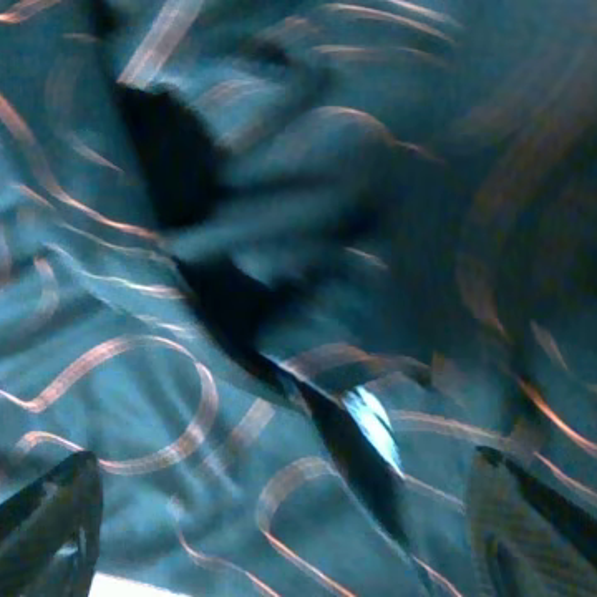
For the fingertips to be even with the cloth seen at (113, 199), the arm must advance 84 millimetres.
Lining the jaws up with the cloth seen at (113, 199) requires a translation of 50 millimetres to the left and 31 millimetres up.
